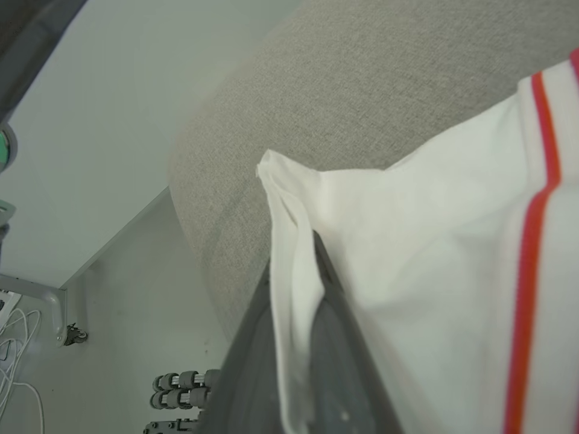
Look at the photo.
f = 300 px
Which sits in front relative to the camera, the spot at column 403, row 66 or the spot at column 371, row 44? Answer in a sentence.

Between the spot at column 403, row 66 and the spot at column 371, row 44, the one that comes first in depth is the spot at column 403, row 66.

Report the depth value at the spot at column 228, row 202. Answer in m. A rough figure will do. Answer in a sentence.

Seen from the camera, the spot at column 228, row 202 lies at a depth of 0.25 meters.

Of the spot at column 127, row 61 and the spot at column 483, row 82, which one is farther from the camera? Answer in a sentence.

Depth comparison of the spot at column 483, row 82 and the spot at column 127, row 61: the farther is the spot at column 127, row 61.

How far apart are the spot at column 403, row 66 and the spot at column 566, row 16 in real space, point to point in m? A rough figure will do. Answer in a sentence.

A straight line from the spot at column 403, row 66 to the spot at column 566, row 16 would be 0.09 meters long.

